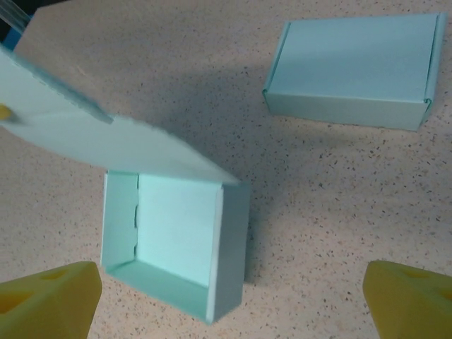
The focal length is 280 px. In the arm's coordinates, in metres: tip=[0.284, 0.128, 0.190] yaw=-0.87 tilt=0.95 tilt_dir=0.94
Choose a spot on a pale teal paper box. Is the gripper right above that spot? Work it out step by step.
Pale teal paper box: pixel (355, 70)
Going straight down, the gripper lands at: (295, 292)
Offset right in the picture ≈ 0.085 m
Offset up in the picture ≈ 0.192 m
Picture right, in the arm's axes = (cos(yaw), sin(yaw)) = (cos(-0.87), sin(-0.87)) = (0.645, -0.764)
Picture up, in the arm's axes = (-sin(yaw), cos(yaw)) = (0.764, 0.645)
Move = offset right · picture right + offset up · picture up = 0.085 · (0.645, -0.764) + 0.192 · (0.764, 0.645) = (0.202, 0.059) m
New position = tip + move = (0.284, 0.128) + (0.202, 0.059) = (0.486, 0.187) m
Length of the move = √(0.202² + 0.059²) = 0.210 m
Lined up (within 0.02 m)? 0.210 ≥ 0.02, so no
